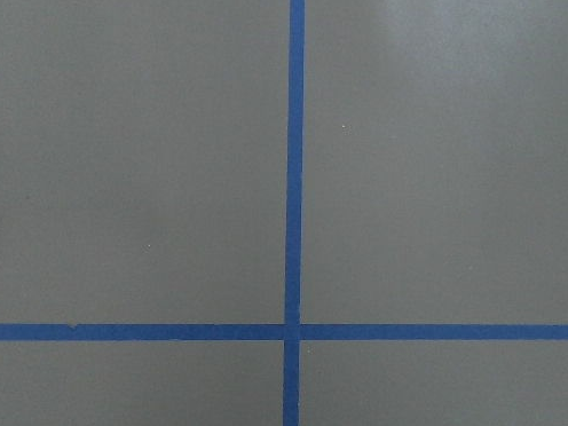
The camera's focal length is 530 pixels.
- pixel (330, 50) z-depth (cm): 36
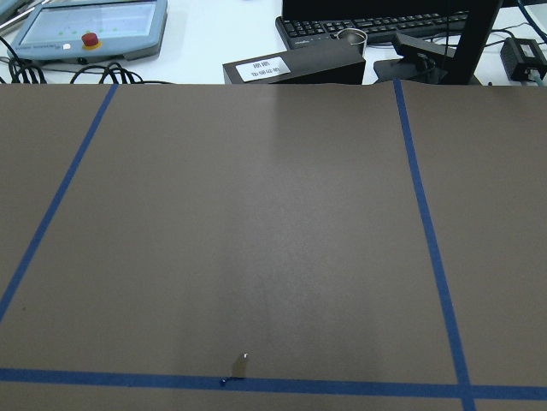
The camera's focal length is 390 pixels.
- pixel (269, 352) z-depth (cm): 33
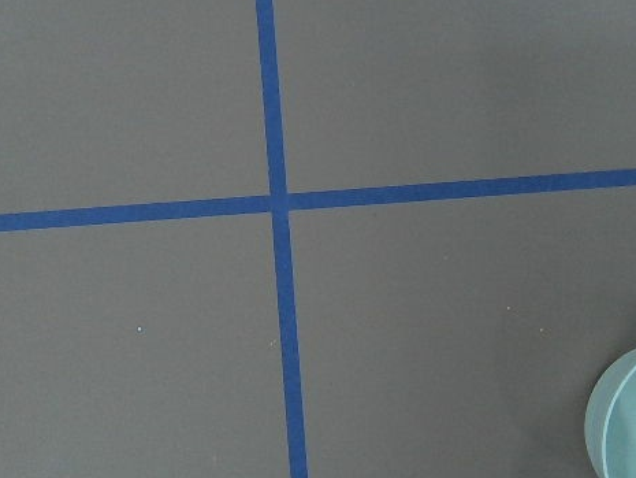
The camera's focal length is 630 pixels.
- pixel (591, 311) z-depth (cm): 39
